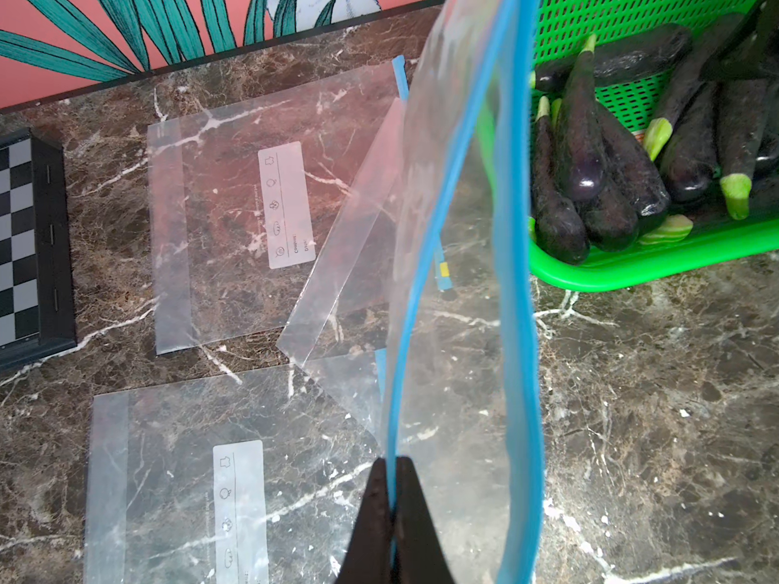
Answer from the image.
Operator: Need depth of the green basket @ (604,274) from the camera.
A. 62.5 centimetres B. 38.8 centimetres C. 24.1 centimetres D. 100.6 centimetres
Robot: C. 24.1 centimetres
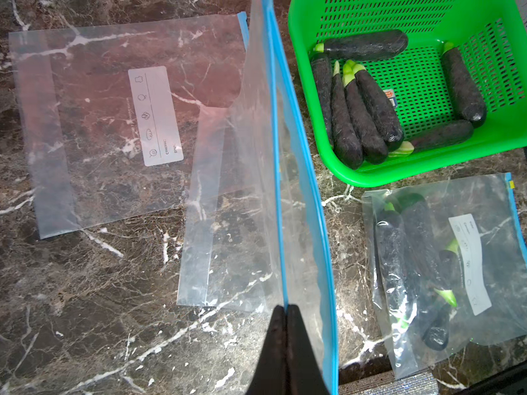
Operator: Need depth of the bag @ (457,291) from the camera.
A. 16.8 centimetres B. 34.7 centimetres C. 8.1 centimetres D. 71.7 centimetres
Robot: B. 34.7 centimetres
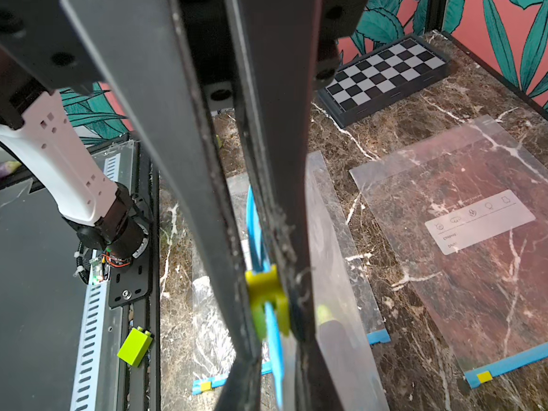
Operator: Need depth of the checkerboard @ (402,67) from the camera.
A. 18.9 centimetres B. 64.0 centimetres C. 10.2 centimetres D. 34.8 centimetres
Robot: B. 64.0 centimetres
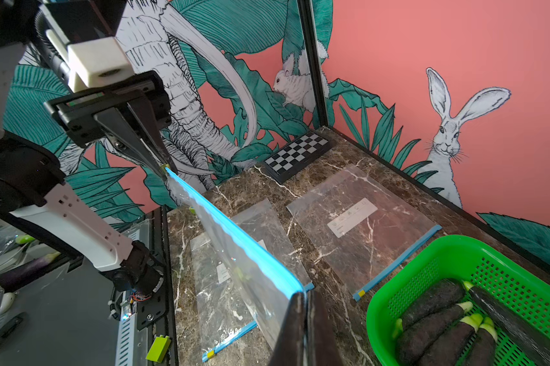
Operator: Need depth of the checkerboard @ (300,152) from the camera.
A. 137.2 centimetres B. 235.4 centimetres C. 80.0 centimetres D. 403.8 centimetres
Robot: C. 80.0 centimetres
